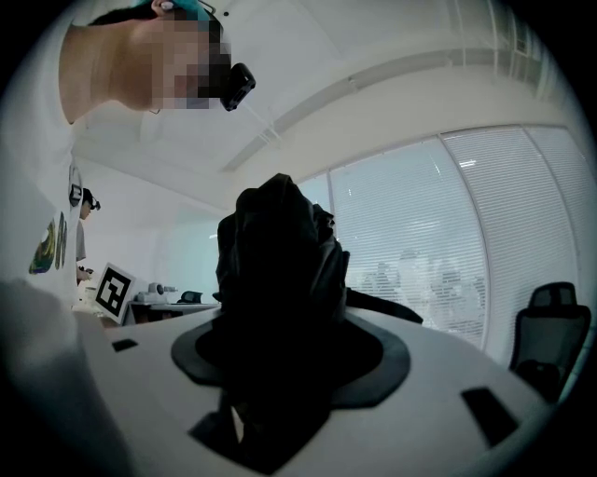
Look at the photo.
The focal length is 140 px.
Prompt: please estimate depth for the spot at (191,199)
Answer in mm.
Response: Depth: 2016 millimeters.

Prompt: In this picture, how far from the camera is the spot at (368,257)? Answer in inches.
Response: It's roughly 40 inches from the lens.

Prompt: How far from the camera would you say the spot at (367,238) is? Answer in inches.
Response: Roughly 41 inches from the viewpoint.

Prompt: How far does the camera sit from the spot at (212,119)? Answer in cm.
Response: 142 centimeters or so.

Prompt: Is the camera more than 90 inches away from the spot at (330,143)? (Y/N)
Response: N

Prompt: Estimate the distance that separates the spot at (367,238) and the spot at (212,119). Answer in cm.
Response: Somewhere around 241 centimeters.

